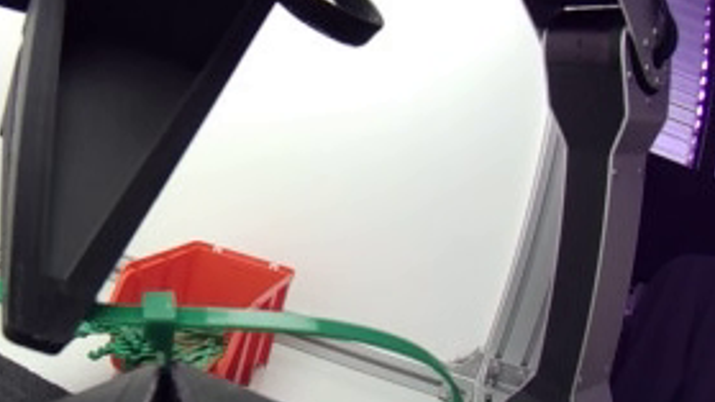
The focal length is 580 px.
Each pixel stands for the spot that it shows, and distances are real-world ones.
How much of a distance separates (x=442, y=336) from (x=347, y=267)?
0.168 m

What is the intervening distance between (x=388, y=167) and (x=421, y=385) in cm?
30.0

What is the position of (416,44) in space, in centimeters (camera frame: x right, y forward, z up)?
(9.0, 78.7, 21.2)

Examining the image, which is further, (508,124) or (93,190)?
(508,124)

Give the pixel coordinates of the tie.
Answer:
(316, 334)

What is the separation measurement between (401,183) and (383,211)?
46mm

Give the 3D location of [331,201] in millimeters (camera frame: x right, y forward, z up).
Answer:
(-36, 822, 0)

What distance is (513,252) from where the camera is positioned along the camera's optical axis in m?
0.779

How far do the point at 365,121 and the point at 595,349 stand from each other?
52.3 cm

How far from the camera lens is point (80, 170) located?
0.088 meters

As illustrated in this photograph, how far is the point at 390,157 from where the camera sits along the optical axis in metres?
0.804

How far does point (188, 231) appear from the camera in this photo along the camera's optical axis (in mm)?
867

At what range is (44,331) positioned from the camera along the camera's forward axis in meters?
0.076

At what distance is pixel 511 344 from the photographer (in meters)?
0.756

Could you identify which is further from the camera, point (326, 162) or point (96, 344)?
point (326, 162)

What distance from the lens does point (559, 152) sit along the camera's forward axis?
73.2 cm

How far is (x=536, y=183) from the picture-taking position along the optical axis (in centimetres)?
74.1

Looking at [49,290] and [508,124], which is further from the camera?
[508,124]
